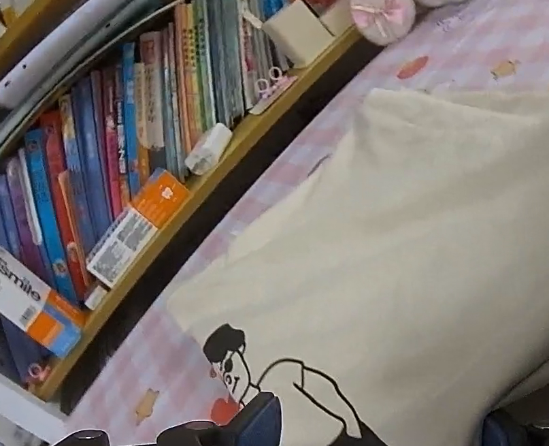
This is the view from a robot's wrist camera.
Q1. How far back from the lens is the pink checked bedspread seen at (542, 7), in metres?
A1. 0.39 metres

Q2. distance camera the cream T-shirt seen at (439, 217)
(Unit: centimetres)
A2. 26 centimetres

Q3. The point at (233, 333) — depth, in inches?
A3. 13 inches

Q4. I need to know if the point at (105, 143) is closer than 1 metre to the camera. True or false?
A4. true

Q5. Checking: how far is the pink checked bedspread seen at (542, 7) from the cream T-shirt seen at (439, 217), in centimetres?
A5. 28 centimetres

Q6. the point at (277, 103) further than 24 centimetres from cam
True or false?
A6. true

